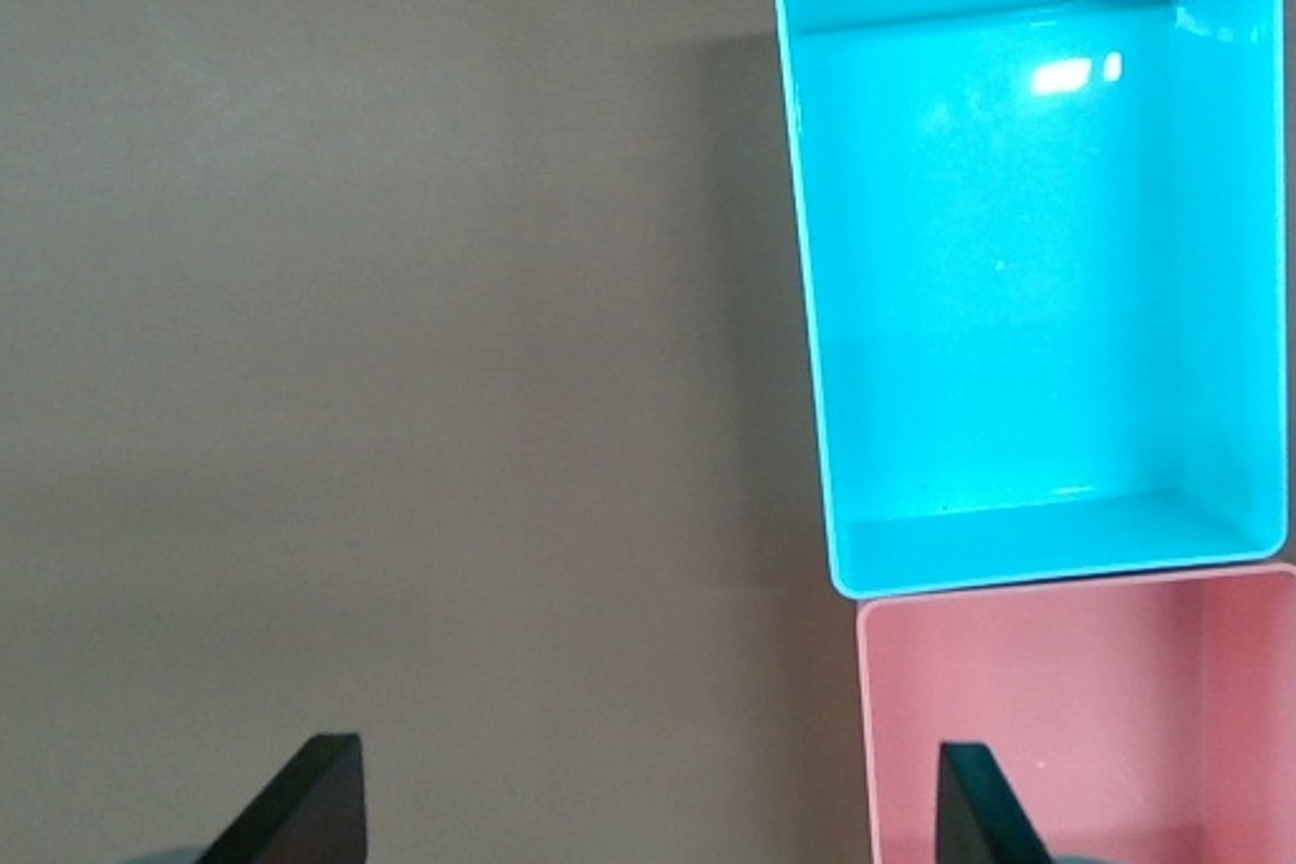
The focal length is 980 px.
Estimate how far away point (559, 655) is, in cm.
63.5
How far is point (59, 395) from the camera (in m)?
0.612
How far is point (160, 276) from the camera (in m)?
0.598
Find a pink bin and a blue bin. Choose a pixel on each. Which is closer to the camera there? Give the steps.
Pink bin: pixel (1135, 706), depth ≈ 62.9 cm
Blue bin: pixel (1039, 125), depth ≈ 57.0 cm
Depths: 57.0 < 62.9
Closer: blue bin
